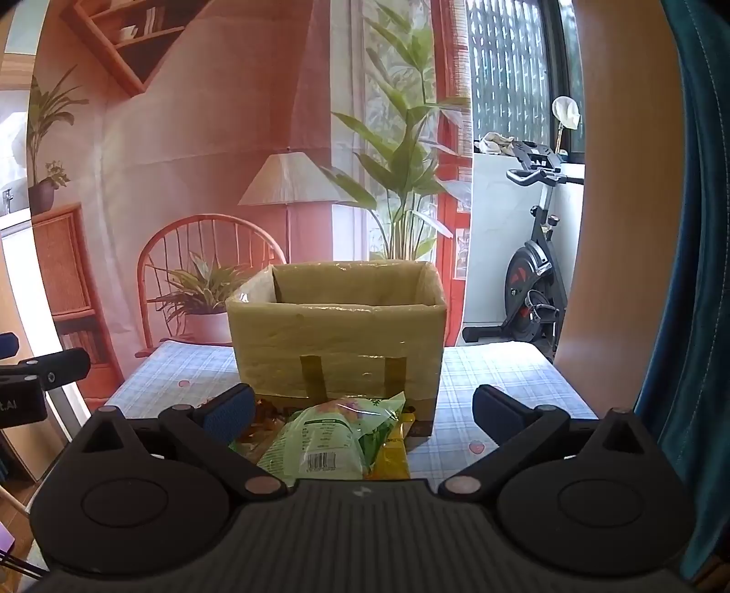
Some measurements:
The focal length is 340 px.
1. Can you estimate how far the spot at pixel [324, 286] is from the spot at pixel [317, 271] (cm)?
Around 2.9 cm
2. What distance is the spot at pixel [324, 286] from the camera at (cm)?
Around 60.9 cm
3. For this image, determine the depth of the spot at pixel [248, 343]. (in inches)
Around 17.6 in
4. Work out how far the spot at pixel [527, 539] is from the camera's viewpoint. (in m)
Around 0.039 m
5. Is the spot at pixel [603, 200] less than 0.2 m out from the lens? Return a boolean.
False
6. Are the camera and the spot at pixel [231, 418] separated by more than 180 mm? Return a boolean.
False
